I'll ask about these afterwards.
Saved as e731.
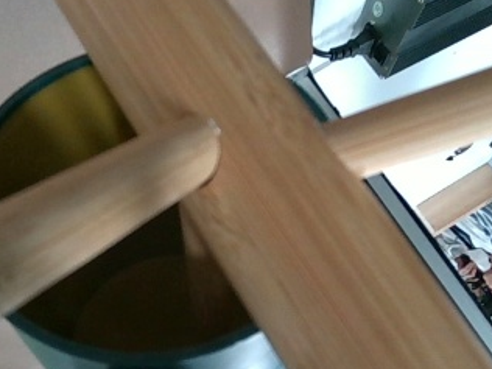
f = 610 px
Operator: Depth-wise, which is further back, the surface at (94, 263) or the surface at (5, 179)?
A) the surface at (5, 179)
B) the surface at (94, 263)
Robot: B) the surface at (94, 263)
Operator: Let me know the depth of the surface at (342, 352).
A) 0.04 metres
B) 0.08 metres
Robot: B) 0.08 metres
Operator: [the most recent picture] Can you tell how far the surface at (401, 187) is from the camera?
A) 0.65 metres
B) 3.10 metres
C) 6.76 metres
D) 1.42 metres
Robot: D) 1.42 metres
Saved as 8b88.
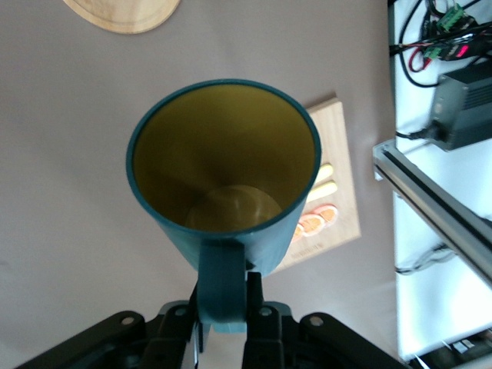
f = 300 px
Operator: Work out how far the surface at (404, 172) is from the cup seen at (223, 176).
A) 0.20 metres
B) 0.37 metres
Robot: B) 0.37 metres
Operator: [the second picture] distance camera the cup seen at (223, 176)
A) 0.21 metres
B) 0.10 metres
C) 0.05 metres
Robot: A) 0.21 metres
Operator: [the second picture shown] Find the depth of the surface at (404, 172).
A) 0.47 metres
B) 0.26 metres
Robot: A) 0.47 metres
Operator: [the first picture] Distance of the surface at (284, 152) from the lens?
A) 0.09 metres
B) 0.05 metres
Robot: A) 0.09 metres
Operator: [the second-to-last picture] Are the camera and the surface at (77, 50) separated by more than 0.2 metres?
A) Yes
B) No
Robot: A) Yes
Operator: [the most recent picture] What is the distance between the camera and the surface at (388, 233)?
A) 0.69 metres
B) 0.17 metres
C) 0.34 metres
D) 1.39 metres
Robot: A) 0.69 metres
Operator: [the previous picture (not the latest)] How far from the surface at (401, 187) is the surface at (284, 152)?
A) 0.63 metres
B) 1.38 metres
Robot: B) 1.38 metres
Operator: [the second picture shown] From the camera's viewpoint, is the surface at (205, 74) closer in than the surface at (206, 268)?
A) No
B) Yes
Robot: A) No
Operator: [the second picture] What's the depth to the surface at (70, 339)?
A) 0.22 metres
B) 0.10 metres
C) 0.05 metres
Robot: B) 0.10 metres
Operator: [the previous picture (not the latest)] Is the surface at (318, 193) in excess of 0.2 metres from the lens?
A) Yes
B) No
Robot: B) No
